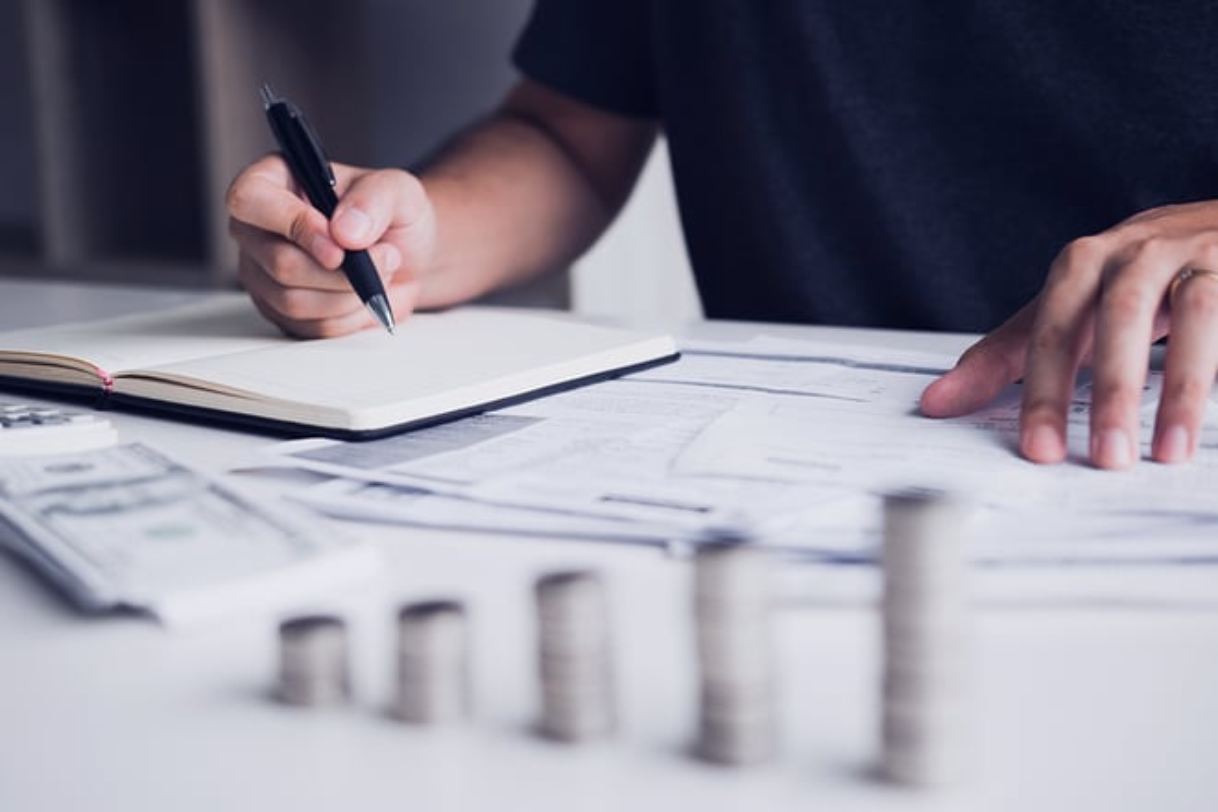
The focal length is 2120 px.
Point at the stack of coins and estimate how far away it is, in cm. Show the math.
Pixel: (925, 641)
Endpoints: (921, 493), (925, 785)
Size in pixels = sqrt((925 - 921)^2 + (785 - 493)^2) = 292 px
True size: about 8.3 cm
Depth = focal length * true size / size in pixels = 2120 * 8.3 / 292 = 60.3 cm
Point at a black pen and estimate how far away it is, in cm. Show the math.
Pixel: (323, 194)
Endpoints: (264, 83), (392, 331)
Size in pixels = sqrt((392 - 264)^2 + (331 - 83)^2) = 279 px
True size: about 13.8 cm
Depth = focal length * true size / size in pixels = 2120 * 13.8 / 279 = 104.9 cm
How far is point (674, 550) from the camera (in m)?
0.740
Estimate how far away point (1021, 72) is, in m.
1.247
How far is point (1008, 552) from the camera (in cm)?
72.2
